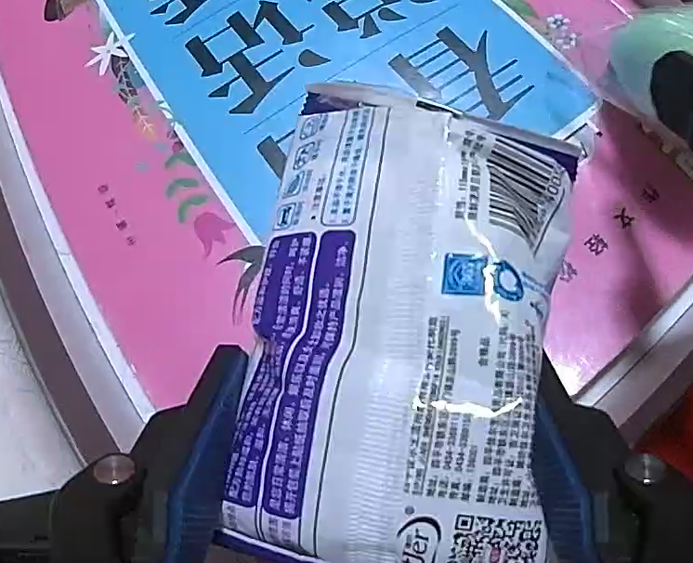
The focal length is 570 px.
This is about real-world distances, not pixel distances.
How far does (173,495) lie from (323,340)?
0.039 m

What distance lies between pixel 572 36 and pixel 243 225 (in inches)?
4.88

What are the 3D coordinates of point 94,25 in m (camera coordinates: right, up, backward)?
(-0.096, 0.092, -0.183)

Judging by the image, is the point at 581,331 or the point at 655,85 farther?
the point at 581,331

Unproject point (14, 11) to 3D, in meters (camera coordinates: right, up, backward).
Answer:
(-0.141, 0.106, -0.188)

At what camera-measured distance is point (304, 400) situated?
0.097 meters

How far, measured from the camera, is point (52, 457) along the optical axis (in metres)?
0.103

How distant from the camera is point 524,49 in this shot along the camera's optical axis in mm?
167

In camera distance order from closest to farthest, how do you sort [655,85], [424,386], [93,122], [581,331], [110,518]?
1. [110,518]
2. [424,386]
3. [655,85]
4. [581,331]
5. [93,122]

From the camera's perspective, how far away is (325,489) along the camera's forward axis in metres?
0.091

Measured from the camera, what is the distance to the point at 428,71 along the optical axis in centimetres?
16.6

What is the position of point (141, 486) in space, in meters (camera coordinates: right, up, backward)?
(-0.030, -0.031, -0.077)

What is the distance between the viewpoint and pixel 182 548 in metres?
0.072

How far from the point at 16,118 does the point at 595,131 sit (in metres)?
0.196

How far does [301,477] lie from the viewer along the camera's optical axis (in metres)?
0.092

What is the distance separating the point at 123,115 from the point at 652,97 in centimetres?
15.6

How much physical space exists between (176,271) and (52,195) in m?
0.053

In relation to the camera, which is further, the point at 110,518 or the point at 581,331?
the point at 581,331

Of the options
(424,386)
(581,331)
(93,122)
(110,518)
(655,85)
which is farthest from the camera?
(93,122)

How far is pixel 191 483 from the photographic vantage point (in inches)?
3.18

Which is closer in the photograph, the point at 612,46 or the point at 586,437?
the point at 586,437

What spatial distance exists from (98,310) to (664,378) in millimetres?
147

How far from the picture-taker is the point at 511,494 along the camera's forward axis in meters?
0.088
